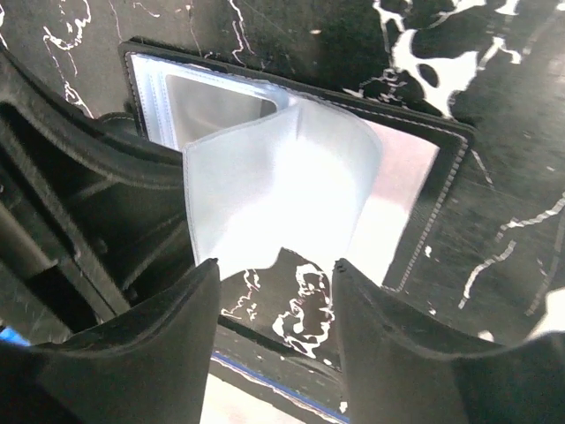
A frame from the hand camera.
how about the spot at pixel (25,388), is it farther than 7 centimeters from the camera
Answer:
No
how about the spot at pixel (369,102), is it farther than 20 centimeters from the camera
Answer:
No
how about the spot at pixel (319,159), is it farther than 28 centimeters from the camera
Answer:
No
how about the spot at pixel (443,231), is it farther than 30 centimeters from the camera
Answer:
No
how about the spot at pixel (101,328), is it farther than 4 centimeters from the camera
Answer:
Yes
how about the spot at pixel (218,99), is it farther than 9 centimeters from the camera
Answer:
Yes
